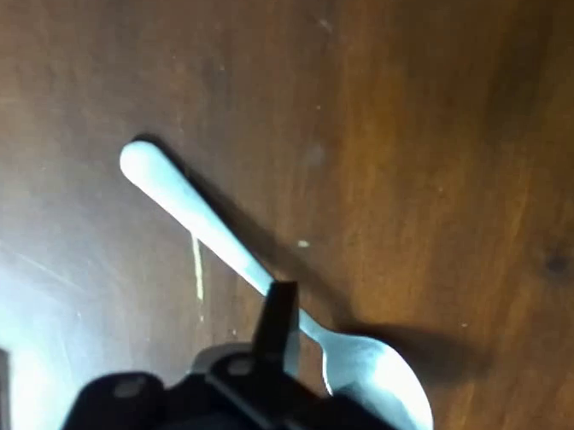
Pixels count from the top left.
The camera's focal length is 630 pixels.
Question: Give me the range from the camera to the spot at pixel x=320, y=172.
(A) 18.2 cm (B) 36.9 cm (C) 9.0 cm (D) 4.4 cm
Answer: A

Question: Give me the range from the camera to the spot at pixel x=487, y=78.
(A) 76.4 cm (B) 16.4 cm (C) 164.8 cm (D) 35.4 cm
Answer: B

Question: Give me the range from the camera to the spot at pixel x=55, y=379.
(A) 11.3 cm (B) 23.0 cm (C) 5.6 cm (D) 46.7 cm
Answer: B

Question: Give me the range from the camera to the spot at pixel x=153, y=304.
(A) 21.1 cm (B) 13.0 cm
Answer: A

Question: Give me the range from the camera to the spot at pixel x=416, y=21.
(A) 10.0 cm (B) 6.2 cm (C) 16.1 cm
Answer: C

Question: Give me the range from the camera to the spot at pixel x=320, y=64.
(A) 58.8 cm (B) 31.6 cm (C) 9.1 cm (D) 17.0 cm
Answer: D

